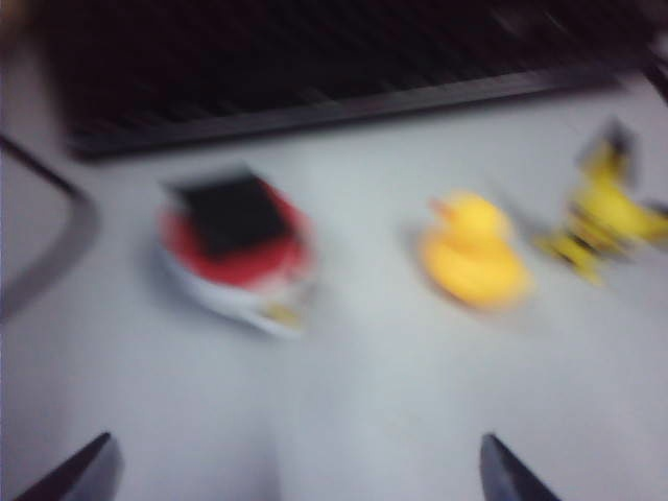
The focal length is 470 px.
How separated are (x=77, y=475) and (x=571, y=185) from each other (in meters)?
0.311

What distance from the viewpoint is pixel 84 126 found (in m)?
0.233

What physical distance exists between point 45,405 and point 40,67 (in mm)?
203

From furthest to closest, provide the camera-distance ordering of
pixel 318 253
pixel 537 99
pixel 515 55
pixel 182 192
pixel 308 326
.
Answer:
1. pixel 537 99
2. pixel 515 55
3. pixel 318 253
4. pixel 308 326
5. pixel 182 192

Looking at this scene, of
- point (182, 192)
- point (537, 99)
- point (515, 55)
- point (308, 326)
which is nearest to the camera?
point (182, 192)

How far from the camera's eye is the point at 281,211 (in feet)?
0.595

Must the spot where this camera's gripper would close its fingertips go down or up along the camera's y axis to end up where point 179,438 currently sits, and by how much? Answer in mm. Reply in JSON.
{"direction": "down", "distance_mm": 32}

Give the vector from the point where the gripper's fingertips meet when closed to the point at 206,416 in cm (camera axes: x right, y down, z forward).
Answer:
(-4.3, 2.6, 8.8)

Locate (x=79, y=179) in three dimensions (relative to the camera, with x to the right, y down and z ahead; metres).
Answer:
(-0.130, -0.036, 0.235)

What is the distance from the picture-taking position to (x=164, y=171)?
9.81 inches

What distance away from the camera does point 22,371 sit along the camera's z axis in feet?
0.587

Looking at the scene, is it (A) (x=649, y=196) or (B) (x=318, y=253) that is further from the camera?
(A) (x=649, y=196)

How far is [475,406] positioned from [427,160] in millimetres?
154

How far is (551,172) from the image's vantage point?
31.3cm

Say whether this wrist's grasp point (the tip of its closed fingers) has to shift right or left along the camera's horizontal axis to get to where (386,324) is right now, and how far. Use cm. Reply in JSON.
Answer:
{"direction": "right", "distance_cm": 3.0}

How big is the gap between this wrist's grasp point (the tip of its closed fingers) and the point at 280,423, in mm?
98

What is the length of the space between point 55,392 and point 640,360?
0.263 m

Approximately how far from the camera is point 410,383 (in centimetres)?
20.7

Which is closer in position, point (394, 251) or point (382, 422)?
point (382, 422)

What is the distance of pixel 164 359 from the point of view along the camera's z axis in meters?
0.192

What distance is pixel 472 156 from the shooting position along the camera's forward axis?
0.307m

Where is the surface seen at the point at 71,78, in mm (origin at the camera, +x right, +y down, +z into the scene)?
(-135, -86, 237)

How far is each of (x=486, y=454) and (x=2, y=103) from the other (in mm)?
288

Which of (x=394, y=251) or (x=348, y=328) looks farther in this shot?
(x=394, y=251)

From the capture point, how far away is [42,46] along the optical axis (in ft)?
0.810

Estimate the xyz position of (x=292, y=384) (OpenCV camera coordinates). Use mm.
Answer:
(-21, 55, 197)

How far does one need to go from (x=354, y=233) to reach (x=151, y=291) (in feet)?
0.338
